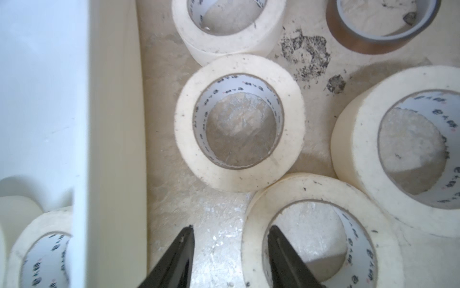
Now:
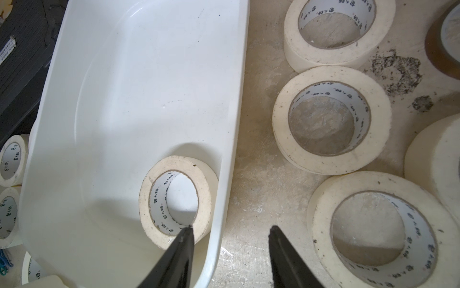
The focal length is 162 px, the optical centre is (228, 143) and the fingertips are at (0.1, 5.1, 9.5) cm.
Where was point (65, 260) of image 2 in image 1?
out of view
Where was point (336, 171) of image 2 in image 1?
[257, 185]
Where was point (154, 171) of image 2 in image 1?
[23, 241]
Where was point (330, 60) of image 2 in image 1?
[230, 48]
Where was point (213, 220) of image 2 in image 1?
out of view
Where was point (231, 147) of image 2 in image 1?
[84, 193]
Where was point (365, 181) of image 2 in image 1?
[290, 190]
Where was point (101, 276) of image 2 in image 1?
out of view
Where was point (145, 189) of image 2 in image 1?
[13, 271]
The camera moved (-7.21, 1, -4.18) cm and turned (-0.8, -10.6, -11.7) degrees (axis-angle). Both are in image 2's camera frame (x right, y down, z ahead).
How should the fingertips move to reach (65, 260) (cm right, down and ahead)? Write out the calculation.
Same point in image 1: out of view, so can't triangulate
Depth by eye ≈ 21.3 cm
Right of the camera ≈ -21.6 cm
Down from the camera ≈ 14.4 cm
From the fingertips = (right, down, depth) - fingertips = (-21.6, 14.4, 21.3) - (0.1, 5.1, 9.5) = (-21.7, 9.3, 11.8) cm
Is that point where the fingertips would close? no
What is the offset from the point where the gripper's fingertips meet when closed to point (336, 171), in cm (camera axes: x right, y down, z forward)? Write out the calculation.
Same point in image 1: (257, 185)
Lens distortion: small
Corrected for the turn = (257, 185) rotated by (0.8, 10.6, 11.7) degrees = (279, 193)
Disparity in x = 279 - 336 = -57 px
Pixels from centre = 279 - 228 = 51 px
Depth = (focal length × move right - pixels from centre × move ahead) / disparity = (162 × (-7.21) - 51 × (-4.18)) / (-57) = (-1168.02 - (-213.18)) / (-57) = -954.84 / (-57) = 16.8 cm
Right of the camera ≈ 11.3 cm
Down from the camera ≈ 2.7 cm
From the fingertips = (right, down, depth) - fingertips = (11.3, 2.7, 16.8) - (0.1, 5.1, 9.5) = (11.2, -2.4, 7.3) cm
Is that point where the fingertips would close? no
